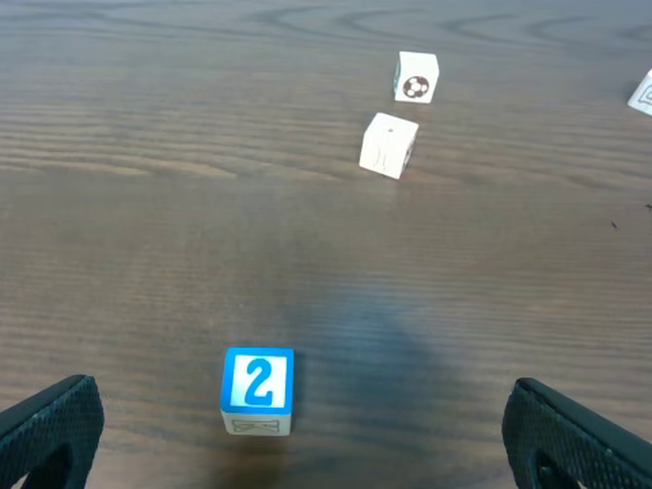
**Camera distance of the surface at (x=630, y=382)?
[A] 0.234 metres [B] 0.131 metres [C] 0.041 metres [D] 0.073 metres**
A

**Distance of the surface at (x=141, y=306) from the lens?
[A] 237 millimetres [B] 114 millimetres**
A

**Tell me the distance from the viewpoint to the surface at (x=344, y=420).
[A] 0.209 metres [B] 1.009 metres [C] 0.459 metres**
A

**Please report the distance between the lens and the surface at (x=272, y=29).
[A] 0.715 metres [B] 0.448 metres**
B

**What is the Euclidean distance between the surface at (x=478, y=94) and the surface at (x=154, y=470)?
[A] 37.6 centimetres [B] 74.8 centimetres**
A

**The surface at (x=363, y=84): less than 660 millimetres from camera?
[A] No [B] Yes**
B

